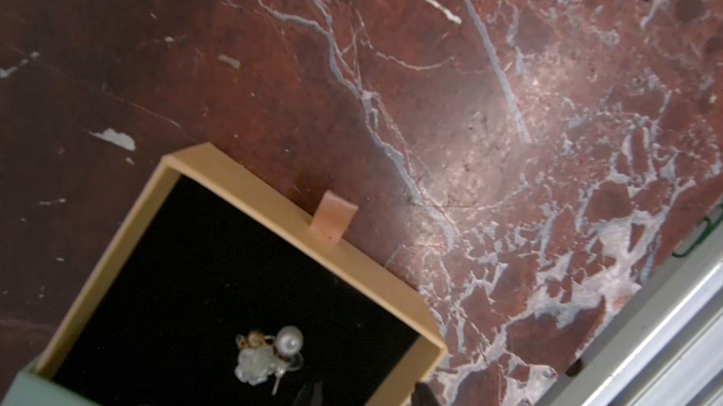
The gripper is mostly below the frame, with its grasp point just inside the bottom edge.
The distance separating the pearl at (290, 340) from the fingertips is 0.028 metres.
